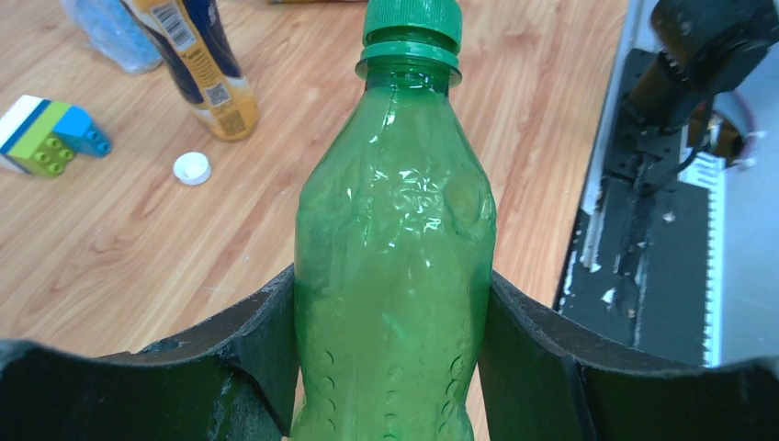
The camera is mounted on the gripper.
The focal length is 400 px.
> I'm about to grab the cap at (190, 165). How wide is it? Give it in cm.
3.1 cm
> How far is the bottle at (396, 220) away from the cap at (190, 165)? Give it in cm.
33.2 cm
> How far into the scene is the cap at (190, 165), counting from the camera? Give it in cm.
36.4 cm
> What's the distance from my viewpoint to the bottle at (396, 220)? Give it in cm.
9.7 cm
